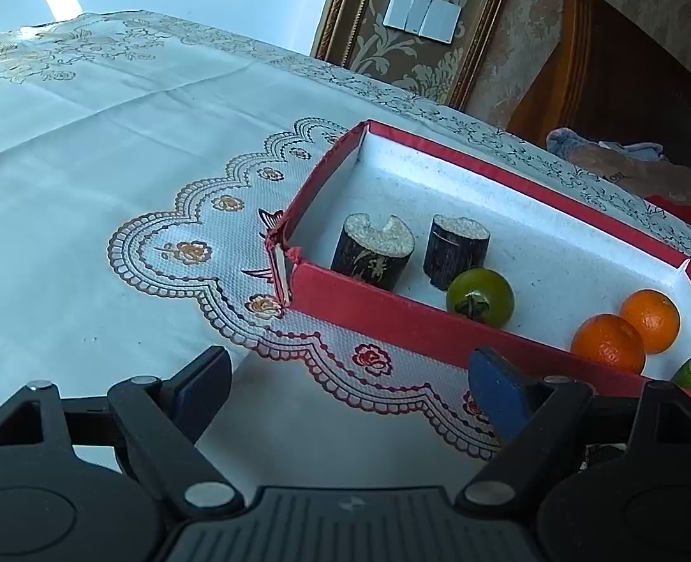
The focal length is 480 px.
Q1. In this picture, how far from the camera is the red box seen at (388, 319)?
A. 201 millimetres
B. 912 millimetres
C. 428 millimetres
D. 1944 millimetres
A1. A. 201 millimetres

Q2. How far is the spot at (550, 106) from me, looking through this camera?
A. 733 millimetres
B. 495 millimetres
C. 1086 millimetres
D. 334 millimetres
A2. C. 1086 millimetres

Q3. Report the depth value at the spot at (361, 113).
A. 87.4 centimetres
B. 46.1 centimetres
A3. B. 46.1 centimetres

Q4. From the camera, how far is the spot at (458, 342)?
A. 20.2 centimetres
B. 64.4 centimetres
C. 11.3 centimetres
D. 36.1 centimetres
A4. A. 20.2 centimetres

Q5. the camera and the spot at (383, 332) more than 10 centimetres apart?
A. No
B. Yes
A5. B. Yes

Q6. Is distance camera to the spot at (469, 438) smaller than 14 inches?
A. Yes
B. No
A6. A. Yes

